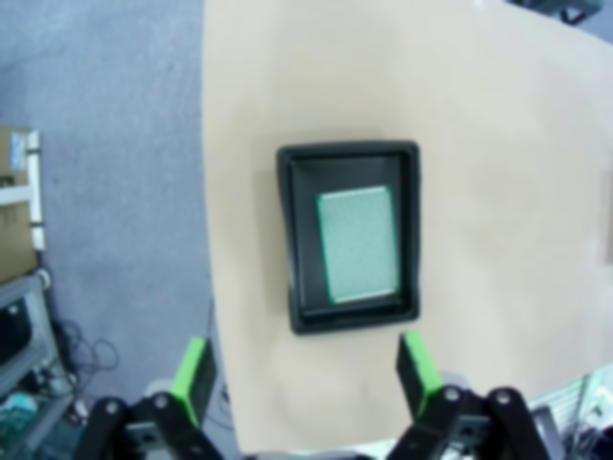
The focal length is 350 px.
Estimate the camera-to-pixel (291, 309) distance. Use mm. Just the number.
334
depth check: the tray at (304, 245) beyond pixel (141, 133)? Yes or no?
no
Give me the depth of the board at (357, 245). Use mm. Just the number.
361
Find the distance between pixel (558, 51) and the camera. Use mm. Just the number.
352
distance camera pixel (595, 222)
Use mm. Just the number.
400
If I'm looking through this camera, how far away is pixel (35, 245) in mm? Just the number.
1106
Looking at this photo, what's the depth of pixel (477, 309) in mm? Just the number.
395
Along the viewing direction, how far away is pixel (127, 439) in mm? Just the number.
88
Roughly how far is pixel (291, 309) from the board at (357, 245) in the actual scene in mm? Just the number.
96
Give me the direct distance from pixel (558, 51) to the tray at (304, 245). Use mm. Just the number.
452
